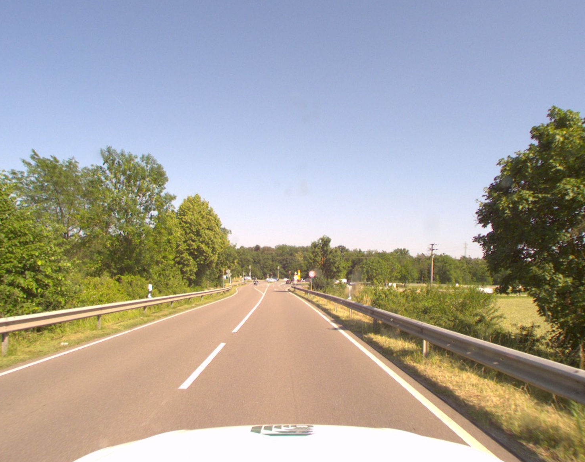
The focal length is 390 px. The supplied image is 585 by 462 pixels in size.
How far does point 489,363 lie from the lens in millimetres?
4663

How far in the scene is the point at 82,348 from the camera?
27.4 feet

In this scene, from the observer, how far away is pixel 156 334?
10600 millimetres

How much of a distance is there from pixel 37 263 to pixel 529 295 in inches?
515

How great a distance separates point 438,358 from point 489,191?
172 inches

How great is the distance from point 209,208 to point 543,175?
33.5 metres

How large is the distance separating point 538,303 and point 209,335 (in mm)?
7962

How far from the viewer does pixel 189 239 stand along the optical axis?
35727 millimetres

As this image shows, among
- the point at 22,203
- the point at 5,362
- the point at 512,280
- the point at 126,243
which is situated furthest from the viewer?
the point at 126,243

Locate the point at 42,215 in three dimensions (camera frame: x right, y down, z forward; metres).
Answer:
(-9.44, -0.54, 14.27)

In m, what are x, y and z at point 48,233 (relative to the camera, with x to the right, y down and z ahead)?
(-8.84, 0.11, 13.58)

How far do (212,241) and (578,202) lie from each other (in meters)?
31.9

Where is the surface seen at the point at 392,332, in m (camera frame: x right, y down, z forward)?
(3.14, 3.25, 12.16)

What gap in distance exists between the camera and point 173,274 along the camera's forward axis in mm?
30302

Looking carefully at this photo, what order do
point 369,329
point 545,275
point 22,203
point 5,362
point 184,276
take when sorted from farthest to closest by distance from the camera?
point 184,276 → point 22,203 → point 369,329 → point 545,275 → point 5,362

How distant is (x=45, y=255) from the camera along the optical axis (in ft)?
40.4

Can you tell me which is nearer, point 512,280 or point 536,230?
point 536,230

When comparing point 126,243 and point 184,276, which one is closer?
point 126,243

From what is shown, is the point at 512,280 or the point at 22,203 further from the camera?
the point at 22,203

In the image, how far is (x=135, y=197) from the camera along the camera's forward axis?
81.7 ft

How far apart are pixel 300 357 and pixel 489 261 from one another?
6152 mm

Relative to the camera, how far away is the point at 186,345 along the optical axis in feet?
28.8

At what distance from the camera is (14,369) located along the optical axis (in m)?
6.36
